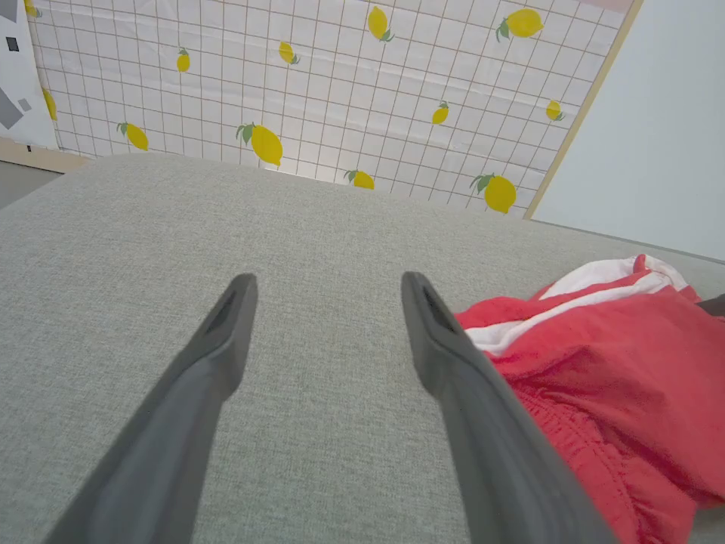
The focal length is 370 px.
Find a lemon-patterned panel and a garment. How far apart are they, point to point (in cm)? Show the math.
Lemon-patterned panel: at (323, 84), depth ~ 80.7 cm
Garment: at (624, 363), depth ~ 15.5 cm
Offset across the image ~ 44.2 cm
Depth offset = 80.7 - 15.5 = 65.2 cm
Total distance = sqrt(offset across the image**2 + depth offset**2) = sqrt(44.2**2 + 65.2**2) = 78.8 cm
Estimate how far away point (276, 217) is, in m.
0.322
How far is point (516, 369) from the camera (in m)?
0.172
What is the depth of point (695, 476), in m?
0.132
